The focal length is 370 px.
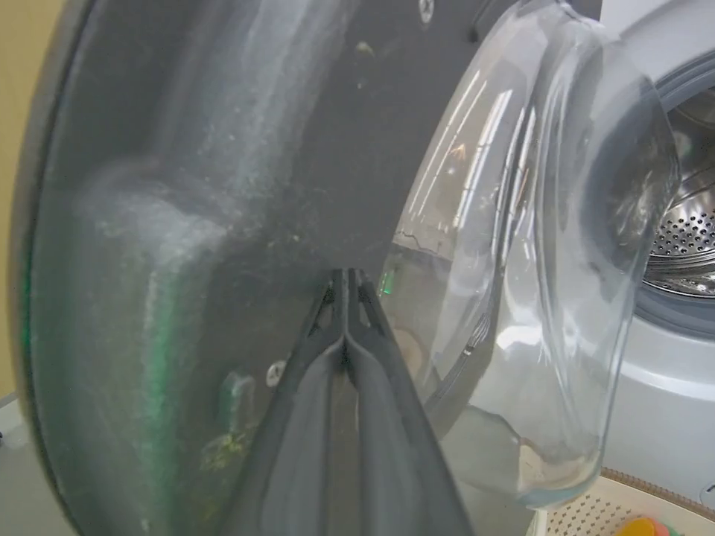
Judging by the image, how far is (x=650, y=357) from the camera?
1.595 ft

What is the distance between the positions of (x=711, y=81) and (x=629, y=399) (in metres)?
0.410

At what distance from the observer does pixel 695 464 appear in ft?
1.658

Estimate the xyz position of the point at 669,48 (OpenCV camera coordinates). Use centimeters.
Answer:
(31.5, -22.2, 34.5)

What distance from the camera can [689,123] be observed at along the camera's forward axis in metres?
0.629

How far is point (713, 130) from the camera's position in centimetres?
62.1

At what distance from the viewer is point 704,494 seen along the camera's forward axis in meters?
0.518

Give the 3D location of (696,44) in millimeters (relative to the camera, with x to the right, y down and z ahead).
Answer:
(334, -220, 333)

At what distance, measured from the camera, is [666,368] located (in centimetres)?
48.1

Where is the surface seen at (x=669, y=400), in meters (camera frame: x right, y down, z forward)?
(0.420, 0.180, 0.482)

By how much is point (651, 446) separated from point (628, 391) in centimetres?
10.5

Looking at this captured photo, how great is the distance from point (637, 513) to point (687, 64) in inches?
21.05

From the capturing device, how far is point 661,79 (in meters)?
0.361

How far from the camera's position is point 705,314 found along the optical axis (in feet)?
1.452

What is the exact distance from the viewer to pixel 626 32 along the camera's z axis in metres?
0.349
